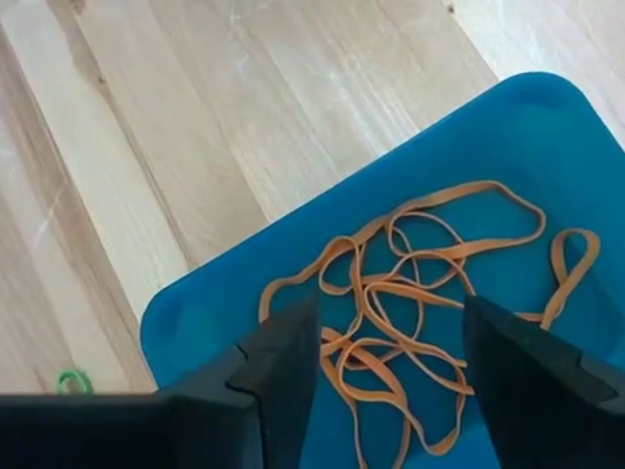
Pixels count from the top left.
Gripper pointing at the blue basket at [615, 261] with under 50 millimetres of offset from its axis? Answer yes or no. no
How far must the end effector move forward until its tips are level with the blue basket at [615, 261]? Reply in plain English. Depth-wise, along the approach, the blue basket at [615, 261] lies in front of the fingers by 71 millimetres.
